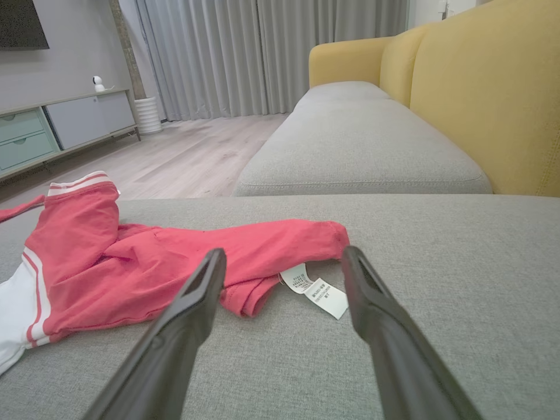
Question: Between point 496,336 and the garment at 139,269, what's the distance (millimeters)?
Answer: Roughly 291 mm in a straight line.

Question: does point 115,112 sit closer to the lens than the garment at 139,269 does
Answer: No.

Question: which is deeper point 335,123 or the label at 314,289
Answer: It's point 335,123.

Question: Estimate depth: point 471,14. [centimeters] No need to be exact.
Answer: The camera is 86 cm from point 471,14.

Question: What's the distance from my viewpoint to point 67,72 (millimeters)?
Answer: 2568 mm from the camera.

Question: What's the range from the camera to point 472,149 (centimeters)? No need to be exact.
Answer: Estimated at 70 cm.

